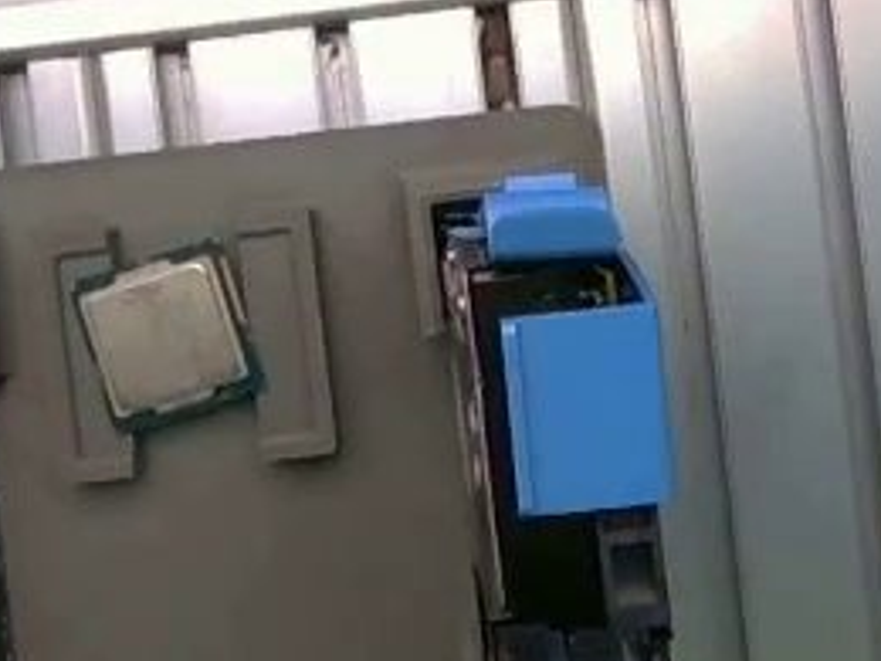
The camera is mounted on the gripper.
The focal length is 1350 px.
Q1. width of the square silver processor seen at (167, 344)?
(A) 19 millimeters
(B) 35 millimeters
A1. B

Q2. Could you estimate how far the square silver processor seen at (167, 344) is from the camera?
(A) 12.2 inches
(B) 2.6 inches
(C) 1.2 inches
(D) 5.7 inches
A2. A

